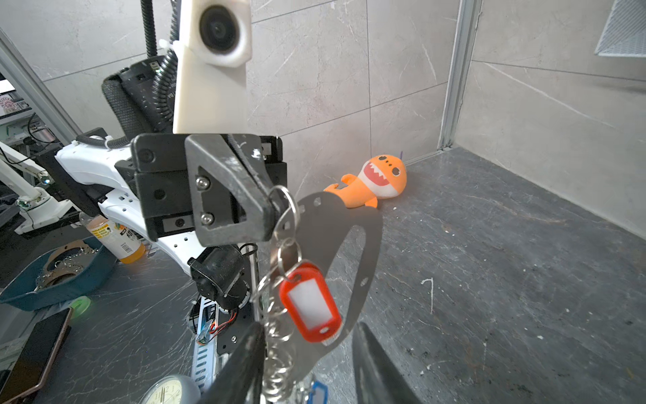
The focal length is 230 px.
Length of the red-tagged key? Tell me briefly.
Somewhere around 3.1 cm.
What's the grasp width for the red-tagged key? Tell me briefly.
1.9 cm
